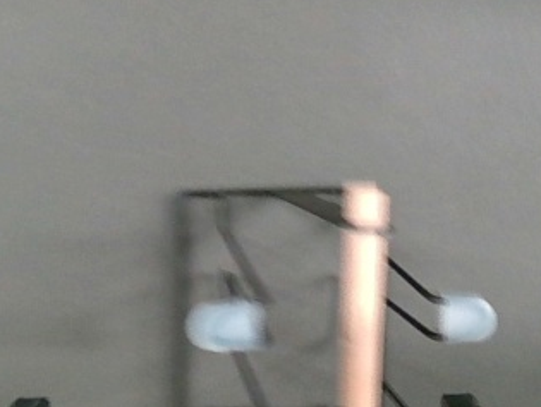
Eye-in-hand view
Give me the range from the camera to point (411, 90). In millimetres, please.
445 millimetres from the camera.
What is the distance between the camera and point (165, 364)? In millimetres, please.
I'd say 426 millimetres.
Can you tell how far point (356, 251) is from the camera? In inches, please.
Approximately 9.9 inches.
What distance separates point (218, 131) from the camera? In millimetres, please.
It's about 423 millimetres away.
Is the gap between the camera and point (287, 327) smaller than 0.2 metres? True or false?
False
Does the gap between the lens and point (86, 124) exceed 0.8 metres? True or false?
False
